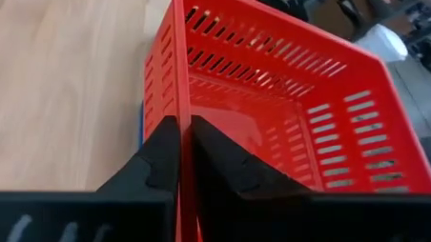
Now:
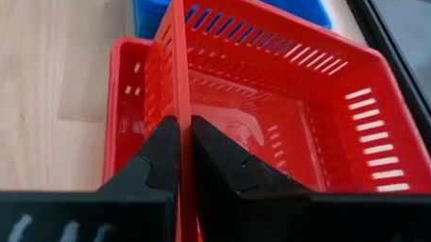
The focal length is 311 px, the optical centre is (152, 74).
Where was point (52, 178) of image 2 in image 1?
out of view
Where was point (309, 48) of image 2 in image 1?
moved
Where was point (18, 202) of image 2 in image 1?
on the gripper
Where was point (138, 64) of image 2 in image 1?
hidden
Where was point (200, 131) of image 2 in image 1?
on the gripper
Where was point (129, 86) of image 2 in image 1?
hidden
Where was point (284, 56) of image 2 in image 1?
moved
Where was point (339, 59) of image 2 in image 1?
moved
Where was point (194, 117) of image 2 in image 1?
on the gripper
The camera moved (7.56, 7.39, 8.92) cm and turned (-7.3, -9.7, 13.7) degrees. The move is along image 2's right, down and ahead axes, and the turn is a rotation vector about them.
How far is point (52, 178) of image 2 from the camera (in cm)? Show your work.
Match in image 1: out of view, so can't triangulate
Depth ≈ 18.9 cm
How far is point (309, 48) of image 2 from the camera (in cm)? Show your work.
Match in image 1: it moved, so can't triangulate
Depth ≈ 18.0 cm
